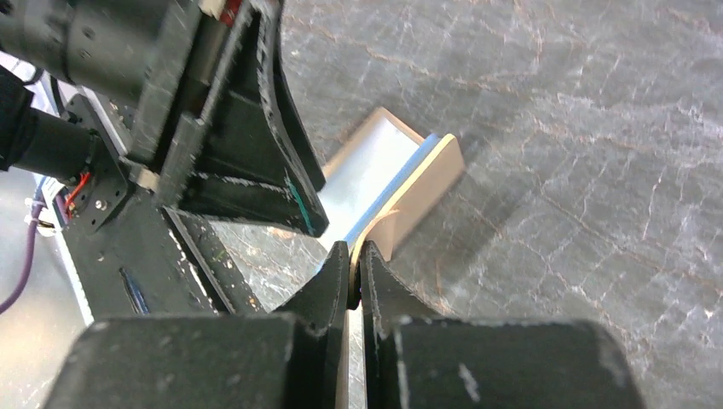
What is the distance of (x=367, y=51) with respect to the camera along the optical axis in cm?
29.8

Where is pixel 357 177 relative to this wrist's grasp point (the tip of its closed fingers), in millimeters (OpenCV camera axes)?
(0, -38, 123)

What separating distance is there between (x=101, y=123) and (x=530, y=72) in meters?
0.452

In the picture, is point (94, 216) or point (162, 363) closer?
point (162, 363)

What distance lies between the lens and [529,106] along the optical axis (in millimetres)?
235

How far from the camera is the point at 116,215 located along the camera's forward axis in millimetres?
371

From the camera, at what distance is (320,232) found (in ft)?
0.678

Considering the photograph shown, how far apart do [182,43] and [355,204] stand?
0.158m

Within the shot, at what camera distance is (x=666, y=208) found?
192 millimetres

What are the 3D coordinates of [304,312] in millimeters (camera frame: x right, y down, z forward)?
(-12, 22, 77)

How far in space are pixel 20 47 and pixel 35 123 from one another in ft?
0.907

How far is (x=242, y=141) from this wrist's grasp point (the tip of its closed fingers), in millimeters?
71

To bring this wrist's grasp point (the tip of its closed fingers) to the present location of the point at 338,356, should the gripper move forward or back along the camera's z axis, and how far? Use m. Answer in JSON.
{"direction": "back", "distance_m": 0.103}

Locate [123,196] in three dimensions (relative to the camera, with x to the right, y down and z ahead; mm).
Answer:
(-236, -10, 365)

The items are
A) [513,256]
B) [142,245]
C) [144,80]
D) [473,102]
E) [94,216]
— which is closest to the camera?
[144,80]

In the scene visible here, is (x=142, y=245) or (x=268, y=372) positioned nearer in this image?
(x=268, y=372)

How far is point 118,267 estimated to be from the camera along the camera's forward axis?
0.347 m

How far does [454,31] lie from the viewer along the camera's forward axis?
27.1cm

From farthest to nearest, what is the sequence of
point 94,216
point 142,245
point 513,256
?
point 94,216
point 142,245
point 513,256

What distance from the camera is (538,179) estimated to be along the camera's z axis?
0.727ft

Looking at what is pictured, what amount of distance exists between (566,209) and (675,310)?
0.069 meters

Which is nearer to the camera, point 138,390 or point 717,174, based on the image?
point 138,390

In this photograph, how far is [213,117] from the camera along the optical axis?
15.0cm

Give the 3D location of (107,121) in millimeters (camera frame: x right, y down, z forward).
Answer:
(-292, -98, 422)

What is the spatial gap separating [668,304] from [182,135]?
0.791 ft

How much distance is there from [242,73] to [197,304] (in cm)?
22.5

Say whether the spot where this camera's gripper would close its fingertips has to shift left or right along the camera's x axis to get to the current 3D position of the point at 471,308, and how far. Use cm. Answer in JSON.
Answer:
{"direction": "right", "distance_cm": 6.8}
